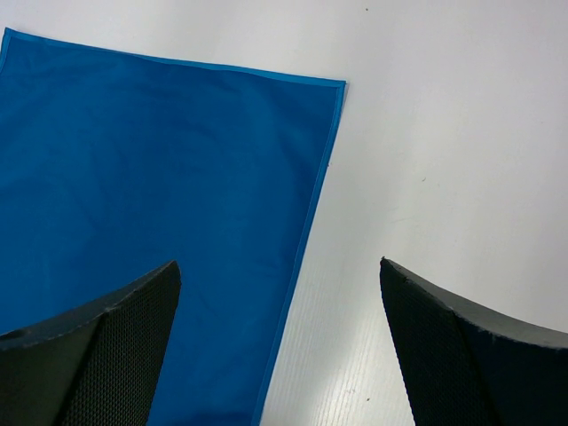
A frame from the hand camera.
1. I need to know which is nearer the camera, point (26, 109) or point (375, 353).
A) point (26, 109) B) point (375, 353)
B) point (375, 353)
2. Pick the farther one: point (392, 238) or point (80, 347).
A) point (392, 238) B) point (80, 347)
A) point (392, 238)
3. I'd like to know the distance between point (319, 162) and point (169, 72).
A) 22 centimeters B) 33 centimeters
A) 22 centimeters
